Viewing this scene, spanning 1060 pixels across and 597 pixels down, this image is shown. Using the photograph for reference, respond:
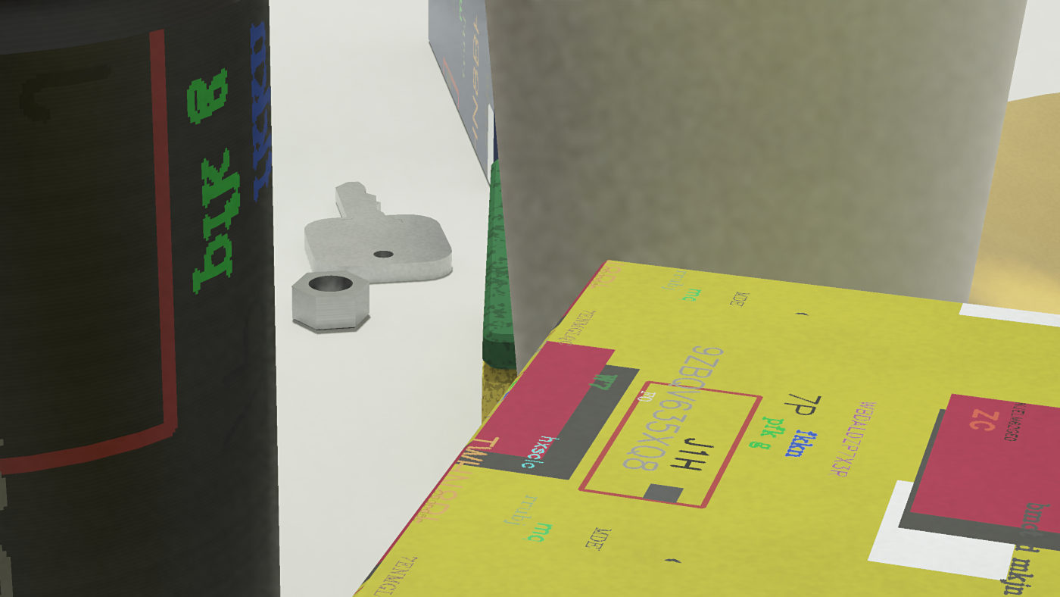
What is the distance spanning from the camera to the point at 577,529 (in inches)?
8.39

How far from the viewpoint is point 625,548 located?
0.690 ft

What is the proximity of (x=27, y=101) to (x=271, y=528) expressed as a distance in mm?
73

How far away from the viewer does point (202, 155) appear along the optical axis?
28.7 centimetres

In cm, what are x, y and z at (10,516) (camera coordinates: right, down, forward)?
(-5.7, 2.4, 28.6)

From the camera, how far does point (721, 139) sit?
12.23 inches

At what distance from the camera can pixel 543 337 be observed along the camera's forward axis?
1.113ft

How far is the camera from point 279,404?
455mm

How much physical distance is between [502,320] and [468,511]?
0.195 metres

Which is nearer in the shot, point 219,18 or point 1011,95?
point 219,18

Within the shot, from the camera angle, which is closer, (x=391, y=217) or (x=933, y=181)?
(x=933, y=181)

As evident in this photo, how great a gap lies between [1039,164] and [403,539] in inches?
14.06

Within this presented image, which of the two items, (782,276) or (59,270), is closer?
(59,270)

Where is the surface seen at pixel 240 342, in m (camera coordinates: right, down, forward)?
(-0.034, 0.005, 0.301)

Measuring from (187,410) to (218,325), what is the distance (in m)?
0.010

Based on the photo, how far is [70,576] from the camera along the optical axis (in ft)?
0.955

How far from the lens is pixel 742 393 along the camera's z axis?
0.239 m
